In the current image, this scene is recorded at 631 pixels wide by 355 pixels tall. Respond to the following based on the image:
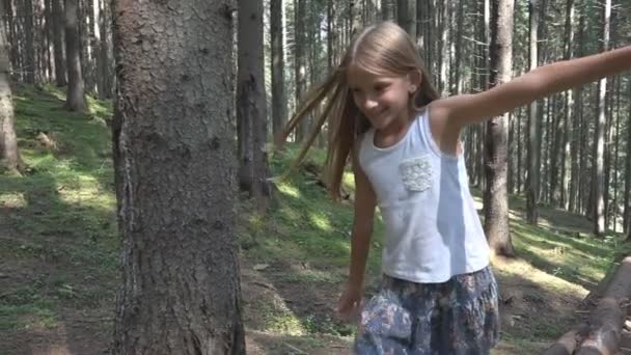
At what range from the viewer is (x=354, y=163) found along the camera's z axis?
7.84ft

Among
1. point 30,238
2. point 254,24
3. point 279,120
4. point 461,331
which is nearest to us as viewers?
point 461,331

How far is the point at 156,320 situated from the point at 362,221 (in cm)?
104

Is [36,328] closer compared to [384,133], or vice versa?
[384,133]

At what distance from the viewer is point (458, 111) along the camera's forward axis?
2064 millimetres

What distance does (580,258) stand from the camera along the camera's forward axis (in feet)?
39.6

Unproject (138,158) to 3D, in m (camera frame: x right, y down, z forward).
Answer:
(-0.76, -0.08, 2.57)

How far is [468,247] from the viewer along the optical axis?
219cm

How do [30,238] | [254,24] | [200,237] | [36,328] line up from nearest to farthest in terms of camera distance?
[200,237] < [36,328] < [30,238] < [254,24]

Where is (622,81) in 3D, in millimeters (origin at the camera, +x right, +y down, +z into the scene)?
(16580, -5190, 32312)

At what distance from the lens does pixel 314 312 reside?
6512 millimetres

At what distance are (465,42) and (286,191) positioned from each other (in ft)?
92.2

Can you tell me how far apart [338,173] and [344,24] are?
3533 cm

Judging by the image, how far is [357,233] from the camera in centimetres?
246

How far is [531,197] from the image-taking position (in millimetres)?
17438

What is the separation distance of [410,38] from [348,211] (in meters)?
9.24

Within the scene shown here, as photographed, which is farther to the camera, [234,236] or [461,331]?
[234,236]

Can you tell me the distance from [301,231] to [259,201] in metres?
0.81

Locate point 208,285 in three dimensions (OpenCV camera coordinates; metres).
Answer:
(-0.49, 0.49, 2.70)

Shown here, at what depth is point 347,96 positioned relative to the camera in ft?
7.52

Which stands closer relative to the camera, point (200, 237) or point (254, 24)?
point (200, 237)

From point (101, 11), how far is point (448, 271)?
2724 centimetres

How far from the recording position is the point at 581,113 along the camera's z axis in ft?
101
